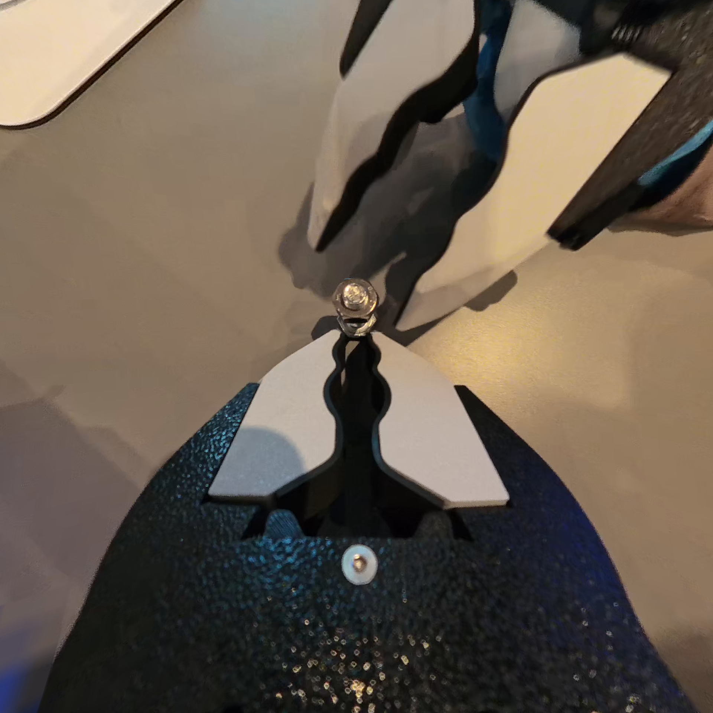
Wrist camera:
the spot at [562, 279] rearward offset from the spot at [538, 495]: 9 cm.
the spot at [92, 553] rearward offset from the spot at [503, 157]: 4 cm.
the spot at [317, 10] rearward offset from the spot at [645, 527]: 6 cm.
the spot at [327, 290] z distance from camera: 15 cm.
